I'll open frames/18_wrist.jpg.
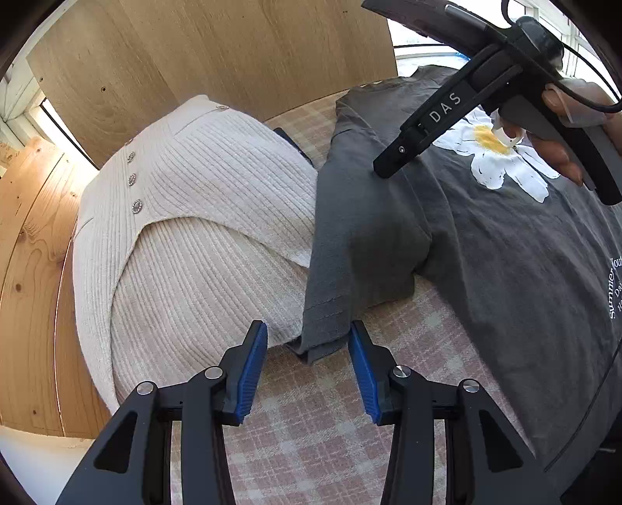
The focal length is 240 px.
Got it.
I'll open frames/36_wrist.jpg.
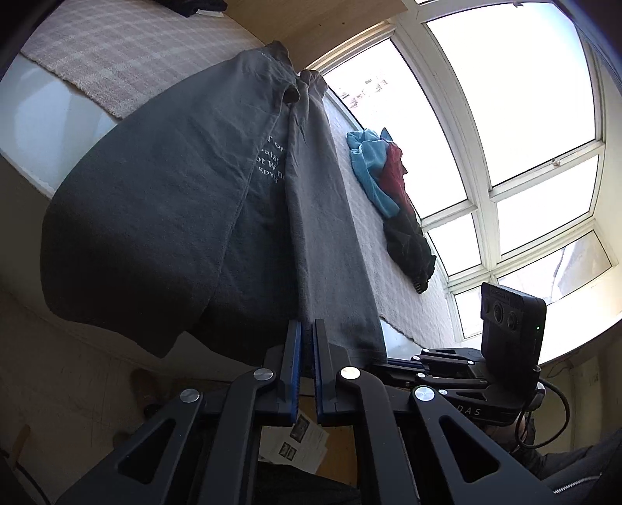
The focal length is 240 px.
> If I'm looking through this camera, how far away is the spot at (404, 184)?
0.555 m
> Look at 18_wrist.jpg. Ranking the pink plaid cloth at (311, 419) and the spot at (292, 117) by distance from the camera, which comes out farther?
the spot at (292, 117)
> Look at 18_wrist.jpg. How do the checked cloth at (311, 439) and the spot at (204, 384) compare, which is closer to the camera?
the spot at (204, 384)
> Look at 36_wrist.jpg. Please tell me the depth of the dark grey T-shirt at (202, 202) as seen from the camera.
0.131 m
